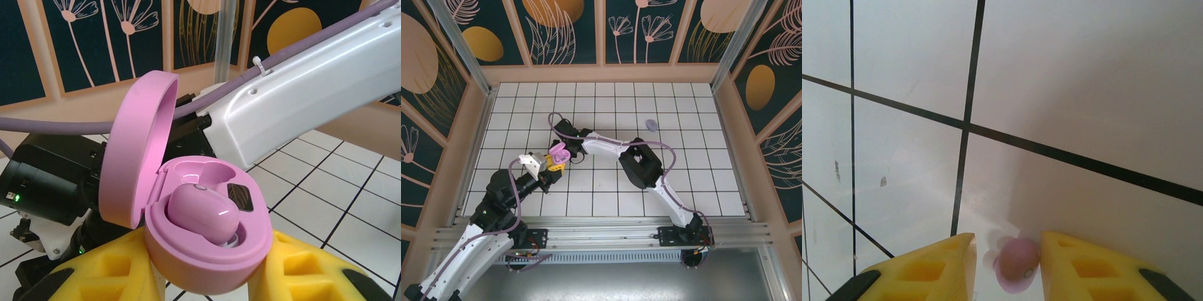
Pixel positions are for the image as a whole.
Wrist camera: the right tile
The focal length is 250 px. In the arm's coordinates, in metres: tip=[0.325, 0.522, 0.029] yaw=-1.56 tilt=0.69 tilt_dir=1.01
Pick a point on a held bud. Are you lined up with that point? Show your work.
Held bud: at (1017, 263)
Spot straight below the gripper: (1012, 241)
Error right in the picture: about 0.005 m
Error up in the picture: about -0.005 m
Picture right, in the arm's axes = (cos(yaw), sin(yaw)) = (cos(-1.56), sin(-1.56)) = (0.011, -1.000)
Picture up, in the arm's axes = (-sin(yaw), cos(yaw)) = (1.000, 0.011)
Move = error right * picture right + error up * picture up = 0.005 * (0.011, -1.000) + (-0.005) * (1.000, 0.011) = (-0.005, -0.005) m
Target = tip + move = (0.325, 0.522) + (-0.005, -0.005) = (0.320, 0.517) m
Distance to move = sqrt((-0.005)^2 + (-0.005)^2) = 0.007 m
Lined up (within 0.02 m)? 0.007 < 0.02, so yes
